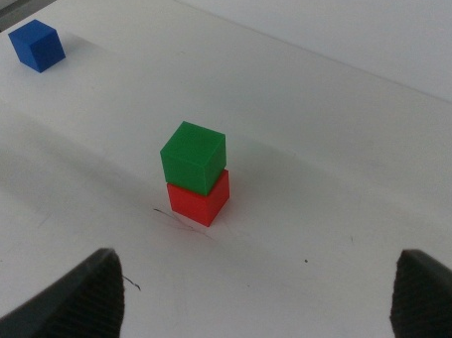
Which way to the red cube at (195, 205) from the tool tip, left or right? Left
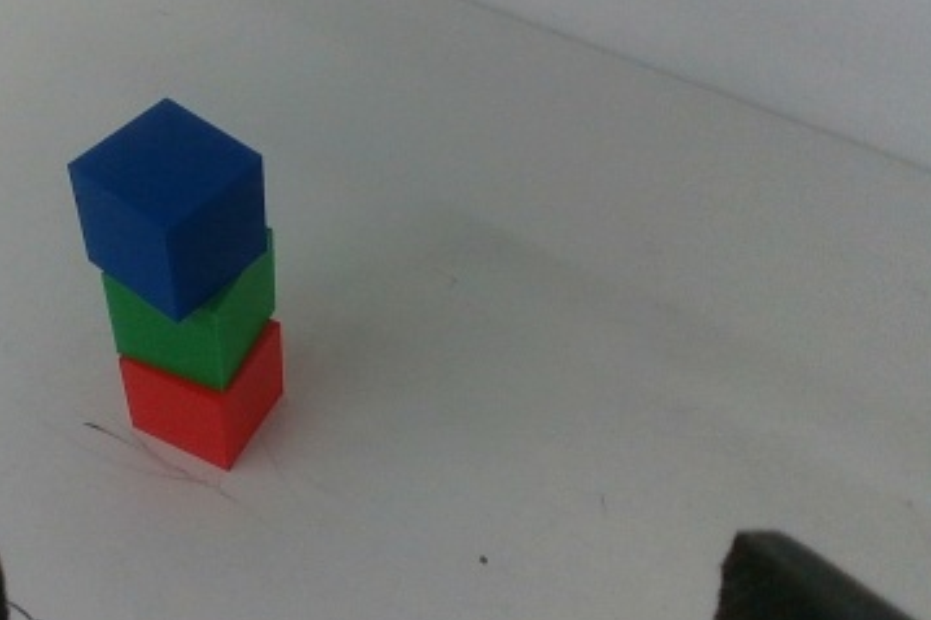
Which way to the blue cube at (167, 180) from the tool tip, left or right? Left
